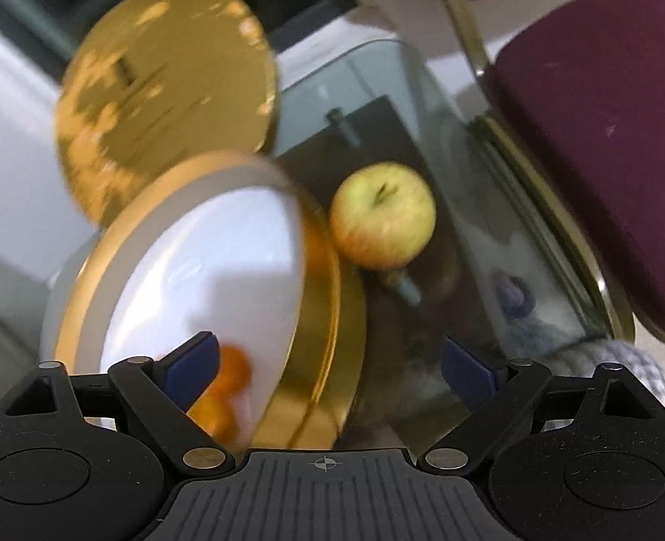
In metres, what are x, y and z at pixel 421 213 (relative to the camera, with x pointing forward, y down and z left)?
(0.279, -0.039, -0.062)

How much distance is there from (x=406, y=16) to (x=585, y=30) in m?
0.247

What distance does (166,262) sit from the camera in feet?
1.530

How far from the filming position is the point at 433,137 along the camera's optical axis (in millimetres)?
425

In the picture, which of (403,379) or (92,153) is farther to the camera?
(92,153)

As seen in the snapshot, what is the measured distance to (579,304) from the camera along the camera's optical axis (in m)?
0.271

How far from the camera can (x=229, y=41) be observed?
1.404 feet

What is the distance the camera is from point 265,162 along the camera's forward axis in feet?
1.105

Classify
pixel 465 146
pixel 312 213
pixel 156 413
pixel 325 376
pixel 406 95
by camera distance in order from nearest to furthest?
1. pixel 156 413
2. pixel 325 376
3. pixel 312 213
4. pixel 465 146
5. pixel 406 95

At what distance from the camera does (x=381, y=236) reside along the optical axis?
11.03 inches

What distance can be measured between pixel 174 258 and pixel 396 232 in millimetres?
292

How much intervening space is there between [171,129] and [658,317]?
54.2cm

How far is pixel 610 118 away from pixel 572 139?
0.139 ft

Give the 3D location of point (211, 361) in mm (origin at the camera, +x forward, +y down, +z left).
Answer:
(127, 30, 39)

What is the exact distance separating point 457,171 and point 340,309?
206mm

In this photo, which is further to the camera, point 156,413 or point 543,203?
point 543,203

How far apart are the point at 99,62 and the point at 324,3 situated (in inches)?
13.96

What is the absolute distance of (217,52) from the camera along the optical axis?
1.422 ft

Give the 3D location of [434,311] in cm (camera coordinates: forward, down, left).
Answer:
(32.4, 3.3, -8.2)

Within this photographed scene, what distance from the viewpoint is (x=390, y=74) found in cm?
50.7

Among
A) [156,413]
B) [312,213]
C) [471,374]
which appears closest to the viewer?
[156,413]

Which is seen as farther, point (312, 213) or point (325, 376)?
point (312, 213)

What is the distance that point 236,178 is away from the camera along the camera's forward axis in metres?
0.426
